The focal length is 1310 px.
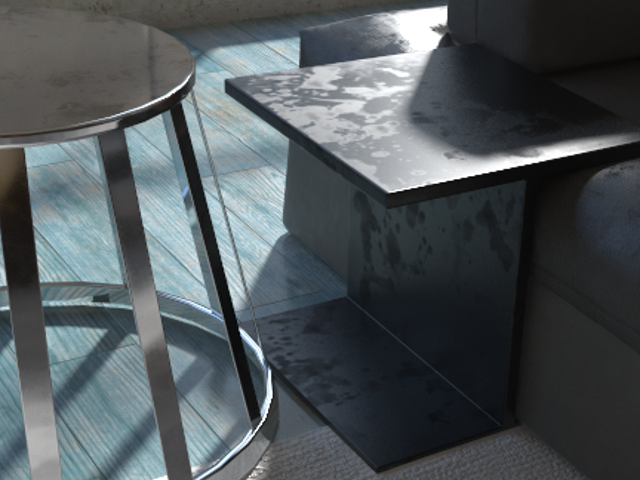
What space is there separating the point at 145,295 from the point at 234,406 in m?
0.35

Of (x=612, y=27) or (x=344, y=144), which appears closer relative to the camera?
(x=344, y=144)

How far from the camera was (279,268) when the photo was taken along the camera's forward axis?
2.18m

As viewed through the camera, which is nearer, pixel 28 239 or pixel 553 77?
pixel 28 239

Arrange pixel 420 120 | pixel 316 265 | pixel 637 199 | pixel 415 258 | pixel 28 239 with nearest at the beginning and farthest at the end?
pixel 28 239 < pixel 637 199 < pixel 420 120 < pixel 415 258 < pixel 316 265

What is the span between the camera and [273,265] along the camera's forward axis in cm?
219

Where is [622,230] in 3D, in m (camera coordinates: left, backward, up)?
(-0.35, -1.51, 0.01)

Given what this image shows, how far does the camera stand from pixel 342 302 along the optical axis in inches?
80.6

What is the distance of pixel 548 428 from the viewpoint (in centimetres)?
168

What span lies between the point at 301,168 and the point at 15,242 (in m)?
0.82

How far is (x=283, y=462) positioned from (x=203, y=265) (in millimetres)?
354

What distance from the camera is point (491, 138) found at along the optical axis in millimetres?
1645

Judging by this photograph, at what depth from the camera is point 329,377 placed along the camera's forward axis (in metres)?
1.85

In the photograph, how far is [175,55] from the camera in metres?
1.62

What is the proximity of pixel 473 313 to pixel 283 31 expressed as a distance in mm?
1716

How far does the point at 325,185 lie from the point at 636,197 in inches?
27.0

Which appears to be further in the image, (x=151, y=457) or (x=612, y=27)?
(x=612, y=27)

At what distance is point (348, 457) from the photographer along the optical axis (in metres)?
1.69

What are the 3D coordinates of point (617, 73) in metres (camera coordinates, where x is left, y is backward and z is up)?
(-0.45, -1.97, 0.25)

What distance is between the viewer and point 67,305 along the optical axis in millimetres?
2055

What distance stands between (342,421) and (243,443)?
0.52 ft

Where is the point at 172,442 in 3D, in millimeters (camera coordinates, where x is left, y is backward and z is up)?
(171, -1551, -237)

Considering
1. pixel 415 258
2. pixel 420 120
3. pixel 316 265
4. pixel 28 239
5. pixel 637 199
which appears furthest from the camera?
pixel 316 265
